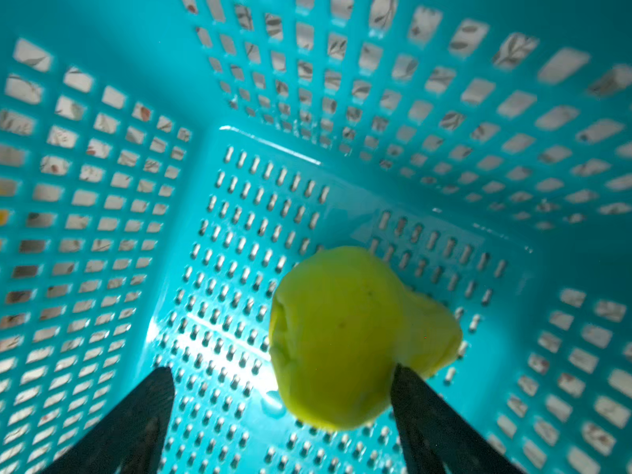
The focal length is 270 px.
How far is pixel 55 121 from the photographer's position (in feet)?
0.279

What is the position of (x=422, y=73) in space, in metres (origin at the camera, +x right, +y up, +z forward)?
(0.030, 0.044, 0.080)

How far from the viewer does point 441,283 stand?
0.155 metres

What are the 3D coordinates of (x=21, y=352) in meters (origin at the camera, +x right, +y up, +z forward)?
(-0.130, -0.048, 0.103)

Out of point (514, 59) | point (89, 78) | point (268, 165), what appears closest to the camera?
point (514, 59)

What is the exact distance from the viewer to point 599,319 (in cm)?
12.4

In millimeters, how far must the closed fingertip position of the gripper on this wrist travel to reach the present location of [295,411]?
11

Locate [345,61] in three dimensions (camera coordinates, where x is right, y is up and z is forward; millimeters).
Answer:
(9, 53, 85)

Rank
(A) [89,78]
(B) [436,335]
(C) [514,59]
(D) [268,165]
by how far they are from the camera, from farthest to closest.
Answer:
(D) [268,165] > (B) [436,335] > (A) [89,78] > (C) [514,59]

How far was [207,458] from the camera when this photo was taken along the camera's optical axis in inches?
6.72

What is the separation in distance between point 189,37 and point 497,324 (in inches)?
7.60

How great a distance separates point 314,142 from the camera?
14.2cm

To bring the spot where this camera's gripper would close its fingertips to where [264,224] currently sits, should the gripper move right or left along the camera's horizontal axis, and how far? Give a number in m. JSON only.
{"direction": "left", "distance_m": 0.019}

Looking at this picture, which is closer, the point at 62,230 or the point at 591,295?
the point at 62,230

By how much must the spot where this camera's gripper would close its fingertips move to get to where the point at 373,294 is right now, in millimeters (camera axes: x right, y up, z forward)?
(34, 28, 9)

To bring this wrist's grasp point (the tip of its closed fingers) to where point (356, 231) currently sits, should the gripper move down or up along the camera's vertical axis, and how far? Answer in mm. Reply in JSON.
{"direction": "up", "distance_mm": 51}

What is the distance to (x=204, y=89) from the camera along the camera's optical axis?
0.126 metres

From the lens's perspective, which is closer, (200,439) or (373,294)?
(373,294)

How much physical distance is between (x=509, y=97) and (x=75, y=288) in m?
0.181

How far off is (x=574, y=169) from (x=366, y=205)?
0.264 ft

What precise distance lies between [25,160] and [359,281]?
128mm

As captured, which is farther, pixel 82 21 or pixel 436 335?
pixel 436 335

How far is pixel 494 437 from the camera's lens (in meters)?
0.143

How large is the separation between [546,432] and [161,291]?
0.204 metres

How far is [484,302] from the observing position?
155mm

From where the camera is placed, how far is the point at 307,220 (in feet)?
0.516
